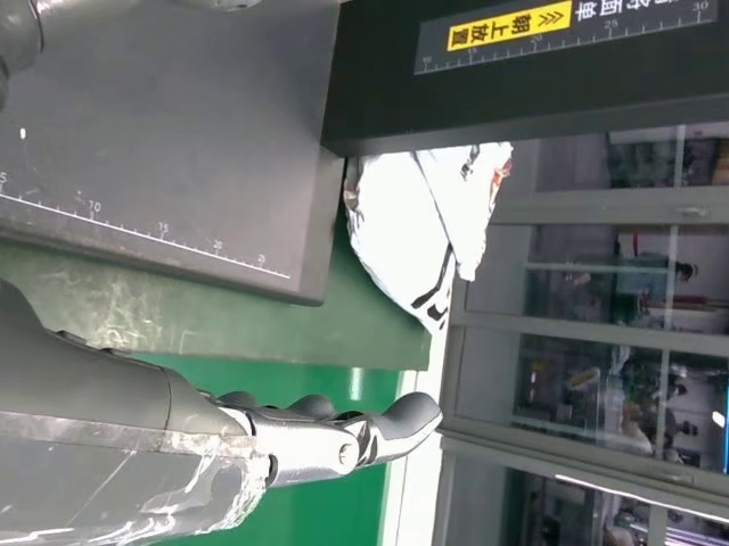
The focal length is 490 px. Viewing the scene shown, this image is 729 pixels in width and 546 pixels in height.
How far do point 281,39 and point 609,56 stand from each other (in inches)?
9.61

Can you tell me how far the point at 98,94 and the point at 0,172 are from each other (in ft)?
0.24

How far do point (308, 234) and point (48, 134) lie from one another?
22.9 centimetres

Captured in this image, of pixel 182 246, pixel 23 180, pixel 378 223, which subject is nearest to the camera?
pixel 23 180

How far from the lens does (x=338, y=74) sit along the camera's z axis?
17.87 inches

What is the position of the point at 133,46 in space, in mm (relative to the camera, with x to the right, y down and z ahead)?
(-142, -140, 291)

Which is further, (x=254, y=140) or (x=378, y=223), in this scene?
(x=378, y=223)

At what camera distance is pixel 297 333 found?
0.49 meters

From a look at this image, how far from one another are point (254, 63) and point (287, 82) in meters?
0.04

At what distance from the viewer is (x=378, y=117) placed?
0.43m

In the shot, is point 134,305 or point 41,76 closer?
point 41,76

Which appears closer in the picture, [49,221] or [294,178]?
[49,221]

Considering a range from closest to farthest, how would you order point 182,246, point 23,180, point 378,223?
point 23,180
point 182,246
point 378,223

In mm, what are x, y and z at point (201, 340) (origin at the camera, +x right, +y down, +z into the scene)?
(-132, 55, 387)

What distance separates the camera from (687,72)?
322 millimetres

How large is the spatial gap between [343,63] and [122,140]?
0.24 metres

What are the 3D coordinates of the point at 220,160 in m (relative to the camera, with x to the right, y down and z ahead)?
(-0.105, -0.082, 0.351)

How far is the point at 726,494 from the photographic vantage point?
1917mm

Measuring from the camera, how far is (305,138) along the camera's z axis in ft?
1.42

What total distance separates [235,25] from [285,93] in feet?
0.22

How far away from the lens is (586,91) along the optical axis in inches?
13.74

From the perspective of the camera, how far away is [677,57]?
12.84 inches

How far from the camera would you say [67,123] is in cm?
25.8
